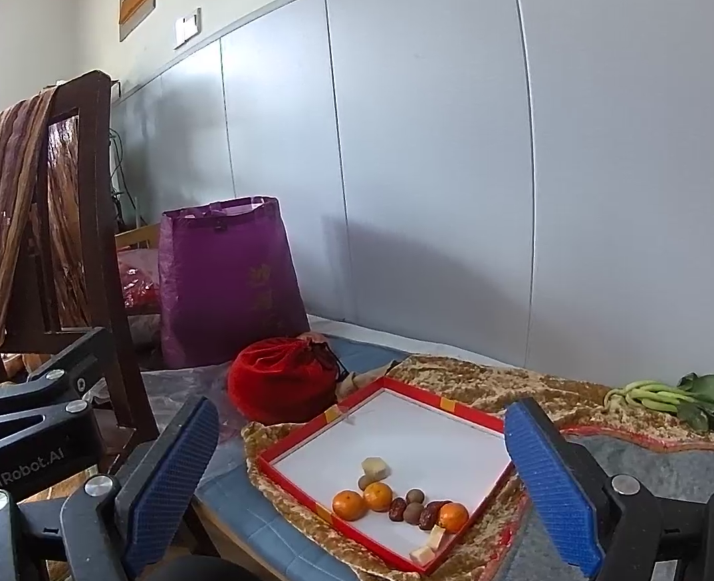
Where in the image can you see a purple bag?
[233,277]

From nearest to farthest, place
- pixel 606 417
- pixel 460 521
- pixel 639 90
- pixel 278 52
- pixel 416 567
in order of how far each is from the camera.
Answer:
pixel 416 567 < pixel 460 521 < pixel 639 90 < pixel 606 417 < pixel 278 52

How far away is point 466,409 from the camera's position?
57.5 cm

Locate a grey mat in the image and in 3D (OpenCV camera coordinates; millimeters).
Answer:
(681,472), at (422, 239, 369)

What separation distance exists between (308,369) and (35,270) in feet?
1.48

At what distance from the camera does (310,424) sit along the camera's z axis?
55.9cm

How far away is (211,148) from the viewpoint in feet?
3.56

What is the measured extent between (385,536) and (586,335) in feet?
1.48

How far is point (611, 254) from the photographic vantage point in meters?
0.54

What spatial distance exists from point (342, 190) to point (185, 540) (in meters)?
0.77

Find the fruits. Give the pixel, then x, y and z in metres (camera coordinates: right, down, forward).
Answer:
(395, 504), at (0.044, 0.245, 0.425)

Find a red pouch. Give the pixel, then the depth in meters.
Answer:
(281,376), 0.592 meters

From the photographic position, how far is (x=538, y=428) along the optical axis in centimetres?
10.3

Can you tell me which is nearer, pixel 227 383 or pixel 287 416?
pixel 287 416

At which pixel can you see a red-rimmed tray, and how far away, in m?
(418, 402), 0.633 m

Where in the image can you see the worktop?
(276, 536)

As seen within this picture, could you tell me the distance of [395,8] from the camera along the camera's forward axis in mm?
617

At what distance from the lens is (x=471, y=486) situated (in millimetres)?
457

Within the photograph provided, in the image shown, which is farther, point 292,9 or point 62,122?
point 292,9

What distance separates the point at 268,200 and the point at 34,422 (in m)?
0.69

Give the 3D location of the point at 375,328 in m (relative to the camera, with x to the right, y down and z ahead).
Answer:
(0.040, 0.083, 0.896)

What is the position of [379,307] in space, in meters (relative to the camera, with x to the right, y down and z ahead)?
(0.047, 0.037, 0.870)

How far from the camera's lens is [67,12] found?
5.461 ft
